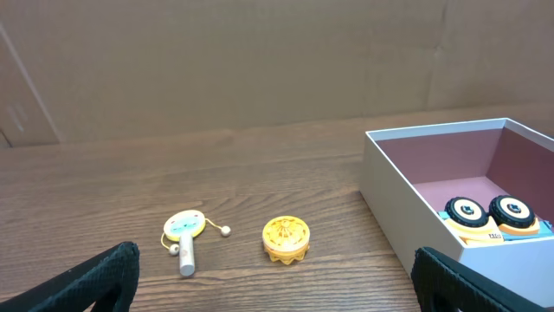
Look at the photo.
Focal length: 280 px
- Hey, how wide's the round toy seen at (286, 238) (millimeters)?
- I'd say 49 mm.
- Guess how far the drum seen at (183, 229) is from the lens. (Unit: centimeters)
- The drum seen at (183, 229) sits about 33.6 cm away.
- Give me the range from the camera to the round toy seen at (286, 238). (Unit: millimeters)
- 298 mm, roughly.
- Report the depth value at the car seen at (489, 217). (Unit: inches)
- Estimated at 9.7 in.
